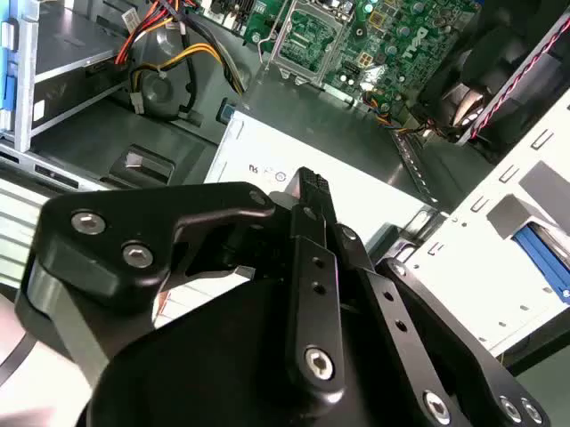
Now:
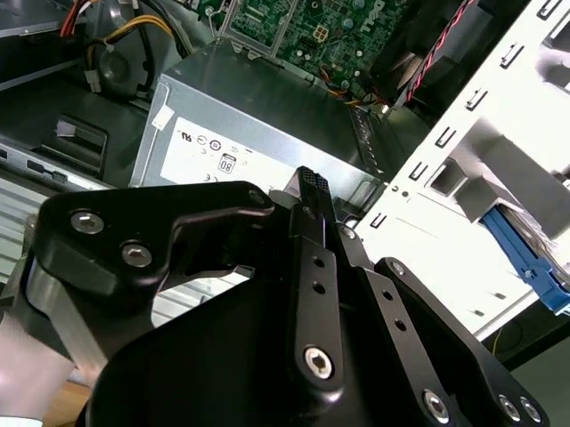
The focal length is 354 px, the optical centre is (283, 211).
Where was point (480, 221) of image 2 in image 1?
[512, 239]
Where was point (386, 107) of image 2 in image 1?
[428, 131]
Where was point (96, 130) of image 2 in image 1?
[164, 161]
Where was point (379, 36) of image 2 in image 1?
[421, 61]
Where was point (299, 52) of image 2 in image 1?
[343, 77]
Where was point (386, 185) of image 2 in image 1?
[445, 216]
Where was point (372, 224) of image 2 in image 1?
[429, 252]
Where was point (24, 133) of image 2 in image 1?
[88, 162]
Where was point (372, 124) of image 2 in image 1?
[415, 148]
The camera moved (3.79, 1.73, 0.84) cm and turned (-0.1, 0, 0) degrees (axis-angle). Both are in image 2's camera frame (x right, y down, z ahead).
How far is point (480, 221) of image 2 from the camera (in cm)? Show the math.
Same point in image 1: (512, 239)
Lens distortion: small
Corrected for the turn = (512, 239) rotated by (0.1, 0, 0) degrees = (512, 238)
Parallax in x = 512 - 480 = 32 px
Pixels from centre = 512 - 283 = 229 px
Depth = (focal length × move right - pixels from centre × move ahead) / parallax = (354 × 3.79 - 229 × 0.84) / 32 = (1341.66 - 192.36) / 32 = 1149.3 / 32 = 35.9 cm
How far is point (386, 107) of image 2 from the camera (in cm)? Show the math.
Same point in image 1: (428, 131)
Lens distortion: small
Corrected for the turn = (428, 131) rotated by (0.1, 0, 0) degrees = (428, 130)
Parallax in x = 428 - 386 = 42 px
Pixels from centre = 428 - 283 = 145 px
Depth = (focal length × move right - pixels from centre × move ahead) / parallax = (354 × 3.79 - 145 × 0.84) / 42 = (1341.66 - 121.8) / 42 = 1219.86 / 42 = 29.0 cm
